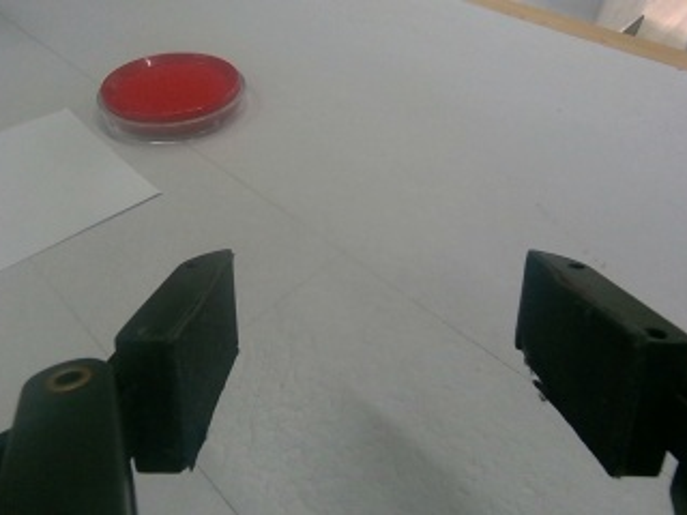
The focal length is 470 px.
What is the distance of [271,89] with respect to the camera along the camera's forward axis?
28.6 centimetres

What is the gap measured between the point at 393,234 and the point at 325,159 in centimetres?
6.2

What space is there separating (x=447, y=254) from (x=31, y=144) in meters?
0.217

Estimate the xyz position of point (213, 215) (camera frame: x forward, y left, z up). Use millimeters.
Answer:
(206, 58, 19)

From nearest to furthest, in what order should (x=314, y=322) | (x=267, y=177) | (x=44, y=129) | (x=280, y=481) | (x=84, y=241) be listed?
(x=280, y=481) < (x=314, y=322) < (x=84, y=241) < (x=267, y=177) < (x=44, y=129)

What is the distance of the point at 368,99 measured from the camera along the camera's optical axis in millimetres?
281

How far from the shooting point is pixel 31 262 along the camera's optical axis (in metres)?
0.183

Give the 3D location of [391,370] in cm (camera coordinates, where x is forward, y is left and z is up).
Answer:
(15.7, -1.6, -3.8)

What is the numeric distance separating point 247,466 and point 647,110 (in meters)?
0.299

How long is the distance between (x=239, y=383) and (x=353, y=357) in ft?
0.127

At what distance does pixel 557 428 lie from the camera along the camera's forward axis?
145mm

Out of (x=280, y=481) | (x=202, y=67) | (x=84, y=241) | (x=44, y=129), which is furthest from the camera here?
(x=202, y=67)

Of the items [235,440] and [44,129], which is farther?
[44,129]

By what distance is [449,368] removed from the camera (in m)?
0.158

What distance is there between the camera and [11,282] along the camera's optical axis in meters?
0.176

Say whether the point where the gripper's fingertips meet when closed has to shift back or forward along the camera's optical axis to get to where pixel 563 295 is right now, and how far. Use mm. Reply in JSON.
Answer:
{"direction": "back", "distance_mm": 28}

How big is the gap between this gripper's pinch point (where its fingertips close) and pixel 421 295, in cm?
7.1

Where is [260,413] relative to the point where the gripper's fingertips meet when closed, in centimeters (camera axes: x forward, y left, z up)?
(3.2, 3.3, -4.2)

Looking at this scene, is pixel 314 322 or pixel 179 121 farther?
pixel 179 121

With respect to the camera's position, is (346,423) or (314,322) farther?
(314,322)

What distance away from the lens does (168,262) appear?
7.32 inches

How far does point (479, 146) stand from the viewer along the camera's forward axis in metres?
0.250

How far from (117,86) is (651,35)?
229.8 cm

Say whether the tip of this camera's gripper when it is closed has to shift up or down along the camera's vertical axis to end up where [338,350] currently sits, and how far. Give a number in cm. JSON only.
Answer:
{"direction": "down", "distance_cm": 2.6}

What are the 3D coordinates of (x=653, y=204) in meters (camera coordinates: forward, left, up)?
(0.223, -0.148, 0.025)

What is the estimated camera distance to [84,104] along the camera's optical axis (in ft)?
0.878

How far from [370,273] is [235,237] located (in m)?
0.060
